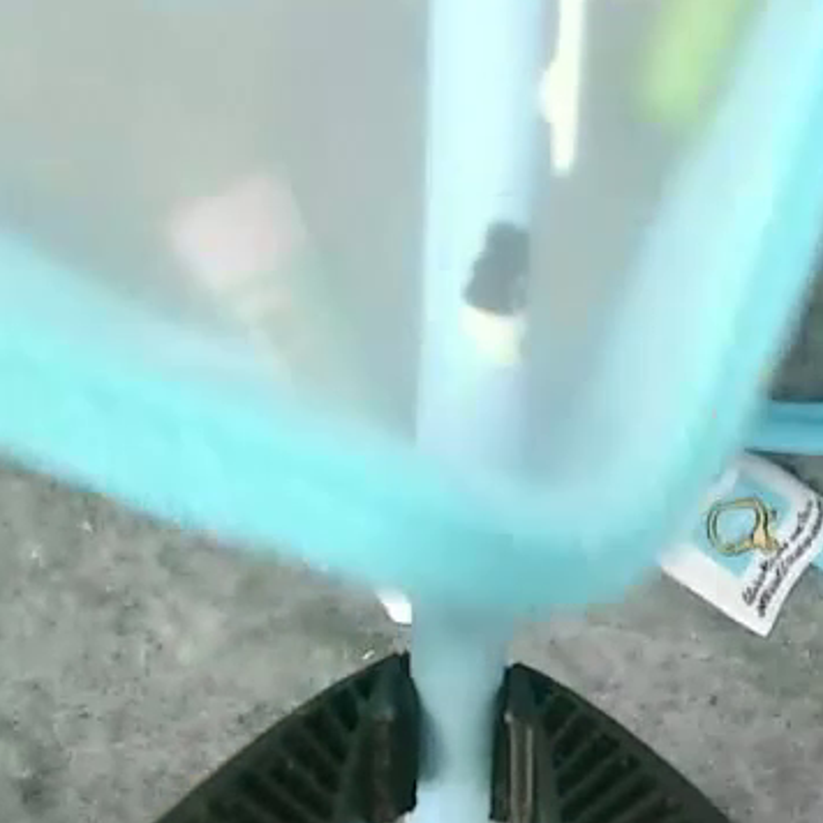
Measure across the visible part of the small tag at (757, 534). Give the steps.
True size ≈ 3.0 cm
Edge pixels: (712, 602), (795, 480)
Size in pixels = √((795 − 712)² + (602 − 480)²) = 148 px
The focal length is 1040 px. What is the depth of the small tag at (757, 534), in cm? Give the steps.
Distance = focal length × true size / size in pixels = 1040 × 3.0 / 148 = 21.1 cm
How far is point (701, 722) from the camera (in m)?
0.228
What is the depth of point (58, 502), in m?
0.206
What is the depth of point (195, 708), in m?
0.229
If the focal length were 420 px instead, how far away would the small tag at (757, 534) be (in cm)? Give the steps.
Distance = focal length × true size / size in pixels = 420 × 3.0 / 148 = 8.5 cm
